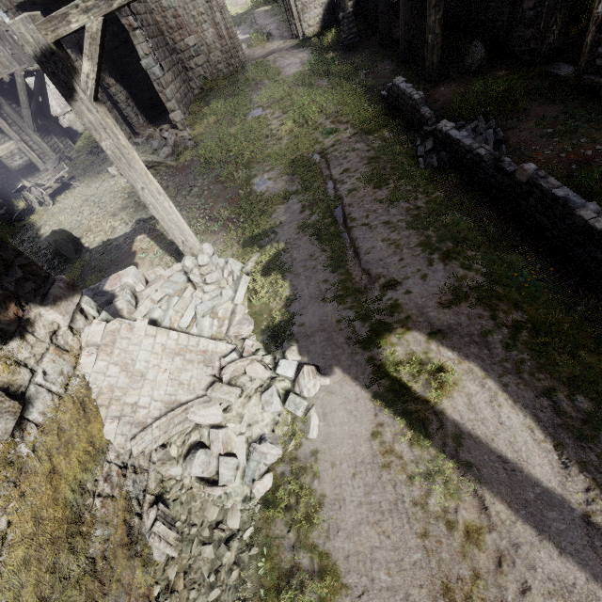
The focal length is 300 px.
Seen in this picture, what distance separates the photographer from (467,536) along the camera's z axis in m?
3.10

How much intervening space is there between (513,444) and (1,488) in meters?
5.21

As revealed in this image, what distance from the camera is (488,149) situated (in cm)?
579

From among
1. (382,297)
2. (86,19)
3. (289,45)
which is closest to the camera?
(86,19)

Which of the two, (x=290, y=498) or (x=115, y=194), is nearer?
(x=290, y=498)

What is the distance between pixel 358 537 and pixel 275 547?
3.49 ft

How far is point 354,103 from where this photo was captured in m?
10.2

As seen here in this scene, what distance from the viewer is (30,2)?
439 inches

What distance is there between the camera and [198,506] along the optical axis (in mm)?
4289

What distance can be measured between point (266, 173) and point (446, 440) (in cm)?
849

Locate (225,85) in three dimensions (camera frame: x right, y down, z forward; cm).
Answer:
(-419, -1193, 1664)

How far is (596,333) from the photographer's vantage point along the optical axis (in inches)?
153

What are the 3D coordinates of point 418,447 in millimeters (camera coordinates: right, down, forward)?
(1446, 1806, 3717)

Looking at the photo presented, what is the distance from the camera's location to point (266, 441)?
423cm

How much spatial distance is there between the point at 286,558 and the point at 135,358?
131 inches

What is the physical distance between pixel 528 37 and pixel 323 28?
13.0 meters

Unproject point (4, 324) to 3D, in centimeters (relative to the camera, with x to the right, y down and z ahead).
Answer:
(-333, 27, 337)

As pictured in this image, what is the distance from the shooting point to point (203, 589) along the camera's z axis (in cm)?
368

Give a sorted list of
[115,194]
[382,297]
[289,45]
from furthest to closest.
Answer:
[289,45] → [115,194] → [382,297]

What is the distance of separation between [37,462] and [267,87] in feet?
48.4

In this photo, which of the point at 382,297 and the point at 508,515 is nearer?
the point at 508,515

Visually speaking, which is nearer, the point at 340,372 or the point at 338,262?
the point at 340,372

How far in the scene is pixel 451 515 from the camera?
324 centimetres
